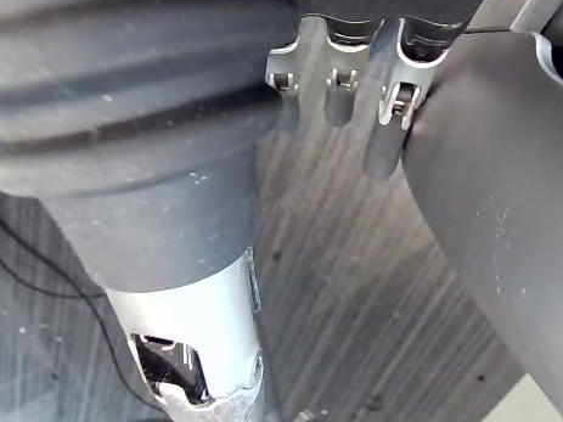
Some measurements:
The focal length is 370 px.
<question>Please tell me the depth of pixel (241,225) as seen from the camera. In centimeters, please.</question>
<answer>6.5 centimeters, roughly.</answer>
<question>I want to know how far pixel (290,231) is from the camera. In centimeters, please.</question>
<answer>Close to 69.1 centimeters.</answer>
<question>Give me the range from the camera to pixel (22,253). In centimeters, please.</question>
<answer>Depth: 82.3 centimeters.</answer>
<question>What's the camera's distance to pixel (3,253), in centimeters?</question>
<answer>It's about 83.4 centimeters away.</answer>
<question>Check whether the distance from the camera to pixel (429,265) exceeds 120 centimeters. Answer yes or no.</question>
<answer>No.</answer>
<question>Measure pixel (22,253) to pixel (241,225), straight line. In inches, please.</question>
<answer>37.1 inches or so.</answer>
